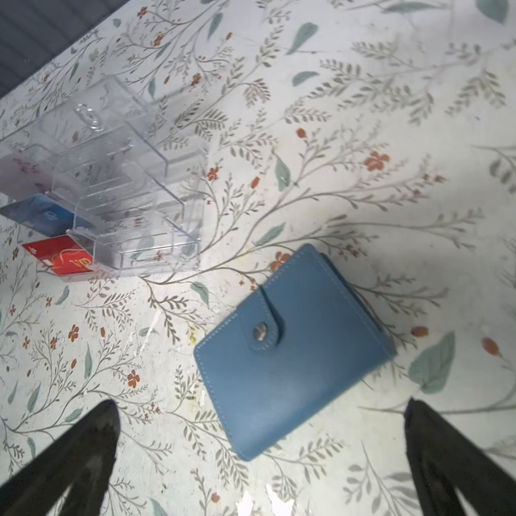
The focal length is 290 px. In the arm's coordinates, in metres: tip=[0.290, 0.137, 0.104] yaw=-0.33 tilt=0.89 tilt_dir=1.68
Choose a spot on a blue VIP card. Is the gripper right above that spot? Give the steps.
Blue VIP card: at (35, 212)
Spot straight below the gripper: (320, 392)
Error right in the image ≈ -0.254 m
Error up in the image ≈ 0.138 m
Image right, in the arm's axes = (cos(yaw), sin(yaw)) = (cos(-0.33), sin(-0.33)) = (0.946, -0.324)
Image up, in the arm's axes = (-sin(yaw), cos(yaw)) = (0.324, 0.946)
Move = error right × image right + error up × image up = -0.254 × (0.946, -0.324) + 0.138 × (0.324, 0.946) = (-0.196, 0.213) m
New position = tip + move = (0.290, 0.137) + (-0.196, 0.213) = (0.094, 0.350) m
Distance to move = √((-0.196)² + 0.213²) = 0.289 m
Lined up (within 0.02 m)? 0.289 ≥ 0.02, so no
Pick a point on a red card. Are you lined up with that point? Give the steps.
Red card: at (59, 251)
Spot straight below the gripper: (320, 392)
Error right in the image ≈ -0.255 m
Error up in the image ≈ 0.109 m
Image right, in the arm's axes = (cos(yaw), sin(yaw)) = (cos(-0.33), sin(-0.33)) = (0.946, -0.324)
Image up, in the arm's axes = (-sin(yaw), cos(yaw)) = (0.324, 0.946)
Move = error right × image right + error up × image up = -0.255 × (0.946, -0.324) + 0.109 × (0.324, 0.946) = (-0.206, 0.186) m
New position = tip + move = (0.290, 0.137) + (-0.206, 0.186) = (0.084, 0.323) m
Distance to move = √((-0.206)² + 0.186²) = 0.278 m
Lined up (within 0.02 m)? 0.278 ≥ 0.02, so no
